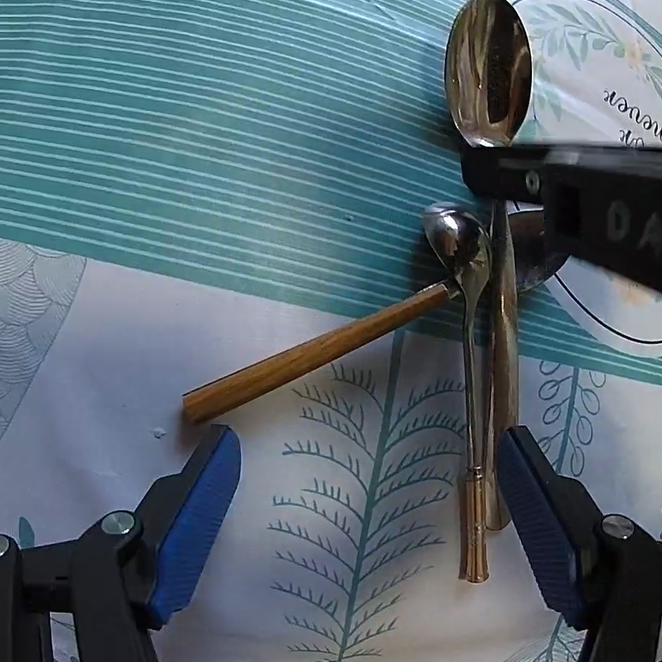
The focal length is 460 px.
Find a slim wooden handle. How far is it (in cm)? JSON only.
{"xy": [268, 376], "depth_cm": 12.6}
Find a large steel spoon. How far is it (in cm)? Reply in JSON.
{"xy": [486, 59], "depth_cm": 13.9}
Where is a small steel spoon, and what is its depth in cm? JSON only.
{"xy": [458, 238], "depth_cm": 14.1}
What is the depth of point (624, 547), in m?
0.066
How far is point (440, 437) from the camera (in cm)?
15.0
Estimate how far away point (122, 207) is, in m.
0.122
